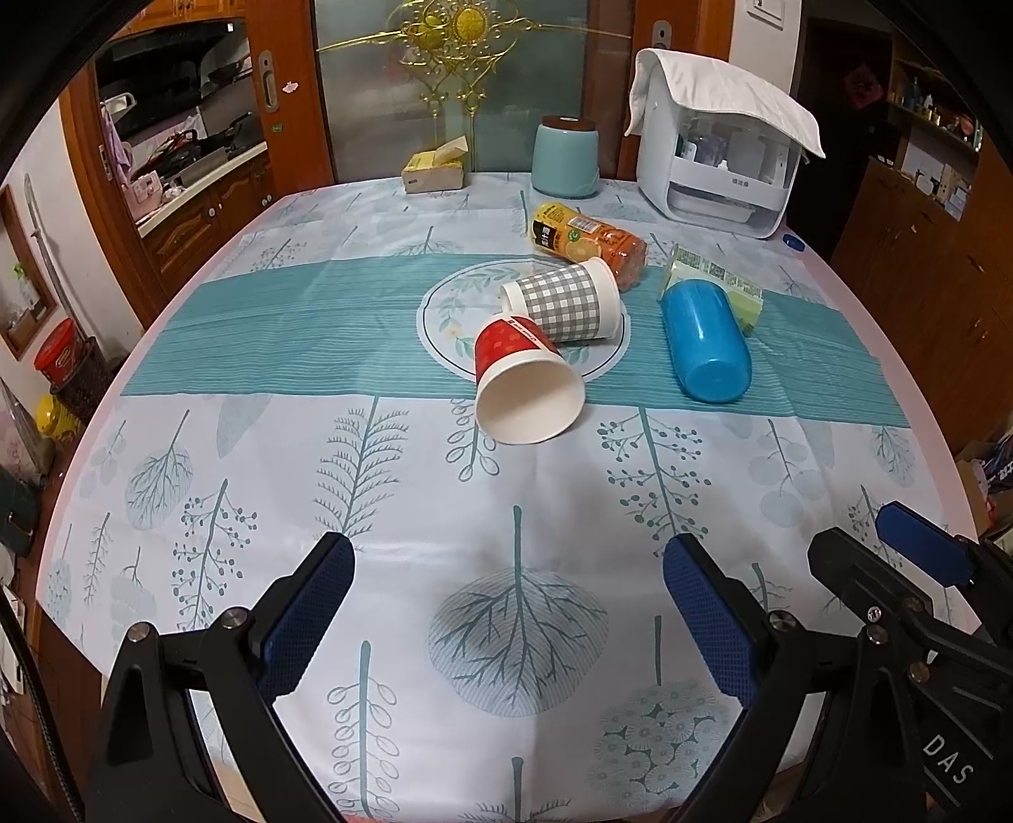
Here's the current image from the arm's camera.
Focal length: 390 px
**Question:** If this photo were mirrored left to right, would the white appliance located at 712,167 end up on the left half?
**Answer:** yes

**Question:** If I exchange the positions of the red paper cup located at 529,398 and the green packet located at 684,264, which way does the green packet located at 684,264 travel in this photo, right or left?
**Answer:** left

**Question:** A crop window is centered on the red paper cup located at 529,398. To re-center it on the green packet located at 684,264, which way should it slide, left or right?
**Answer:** right

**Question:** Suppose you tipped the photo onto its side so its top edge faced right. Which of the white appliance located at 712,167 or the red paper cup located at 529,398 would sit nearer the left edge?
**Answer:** the red paper cup

